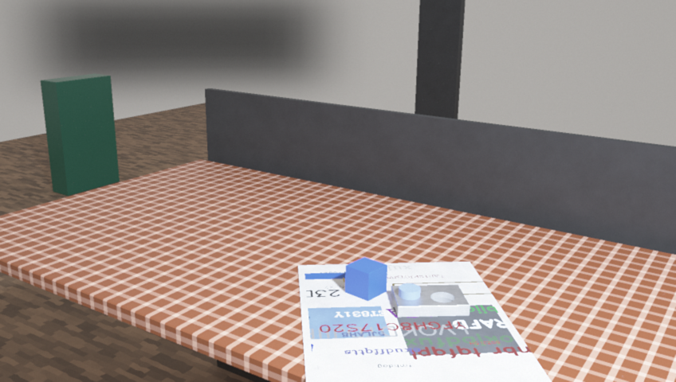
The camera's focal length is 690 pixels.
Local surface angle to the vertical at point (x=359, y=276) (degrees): 0
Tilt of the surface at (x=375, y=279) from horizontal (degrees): 90
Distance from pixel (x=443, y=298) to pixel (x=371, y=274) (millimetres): 121
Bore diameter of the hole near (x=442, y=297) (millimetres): 38
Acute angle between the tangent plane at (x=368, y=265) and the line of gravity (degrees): 90
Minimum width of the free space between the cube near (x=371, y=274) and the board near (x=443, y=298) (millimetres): 13
